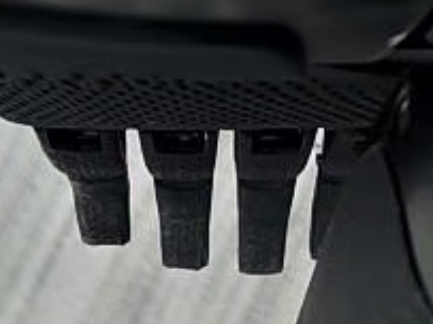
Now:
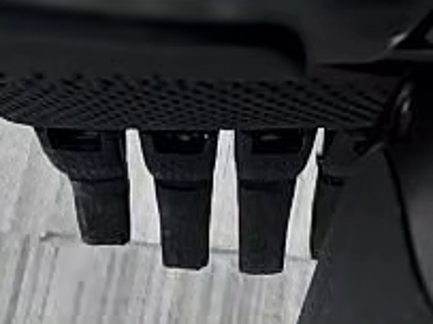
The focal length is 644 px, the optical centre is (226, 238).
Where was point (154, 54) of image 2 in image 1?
on the gripper
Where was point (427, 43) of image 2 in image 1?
on the gripper
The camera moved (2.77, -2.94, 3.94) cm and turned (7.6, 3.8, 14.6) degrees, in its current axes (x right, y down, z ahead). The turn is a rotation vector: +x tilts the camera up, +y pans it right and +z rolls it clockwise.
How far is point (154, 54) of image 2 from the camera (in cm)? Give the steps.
Same point in image 1: it moves with the camera, so can't triangulate
Depth by eye: about 6.2 cm
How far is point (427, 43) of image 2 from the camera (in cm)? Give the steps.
Same point in image 1: it moves with the camera, so can't triangulate
Depth by eye: about 5.9 cm
